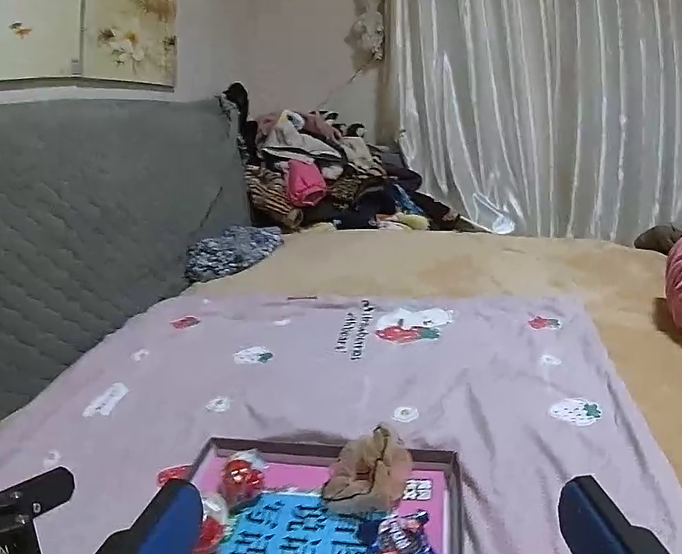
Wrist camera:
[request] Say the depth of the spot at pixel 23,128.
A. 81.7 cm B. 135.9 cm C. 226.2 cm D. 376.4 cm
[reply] A
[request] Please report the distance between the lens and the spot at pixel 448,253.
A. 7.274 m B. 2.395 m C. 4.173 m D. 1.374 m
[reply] D
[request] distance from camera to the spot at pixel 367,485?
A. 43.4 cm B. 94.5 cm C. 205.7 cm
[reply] A
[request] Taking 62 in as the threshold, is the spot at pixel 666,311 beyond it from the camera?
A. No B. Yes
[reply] A
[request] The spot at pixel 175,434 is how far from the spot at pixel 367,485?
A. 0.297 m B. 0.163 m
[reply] A
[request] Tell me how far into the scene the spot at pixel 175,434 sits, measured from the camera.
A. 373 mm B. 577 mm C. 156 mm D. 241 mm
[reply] B
